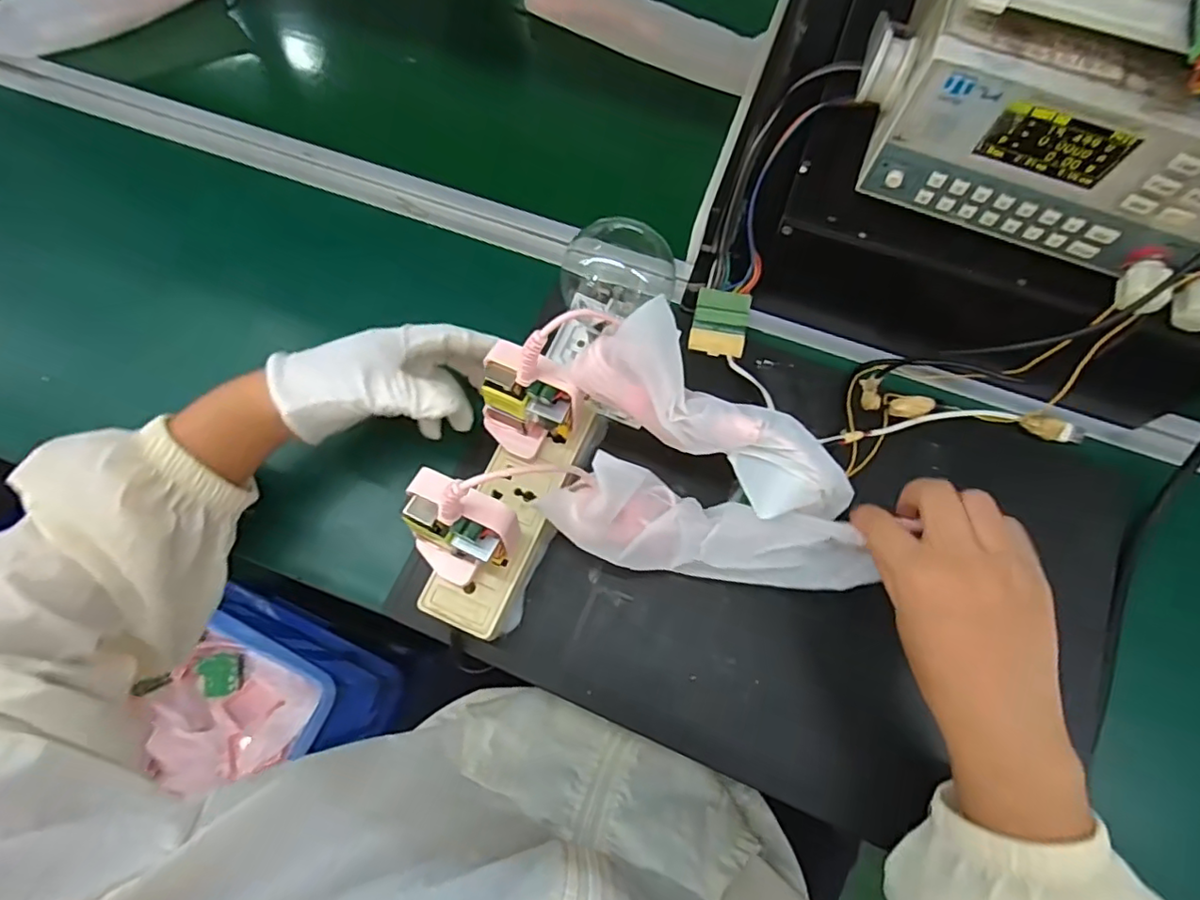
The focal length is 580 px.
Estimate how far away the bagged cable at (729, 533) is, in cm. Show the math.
Edges: (551, 492), (865, 585)
True size ≈ 20.0 cm
Size in pixels = sqrt((865 - 551)^2 + (585 - 492)^2) = 327 px
Depth = focal length * true size / size in pixels = 580 * 20.0 / 327 = 35.5 cm
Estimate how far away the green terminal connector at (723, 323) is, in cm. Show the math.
Edges: (725, 290), (714, 356)
True size ≈ 5.1 cm
Size in pixels = sqrt((725 - 714)^2 + (356 - 290)^2) = 67 px
Depth = focal length * true size / size in pixels = 580 * 5.1 / 67 = 44.1 cm
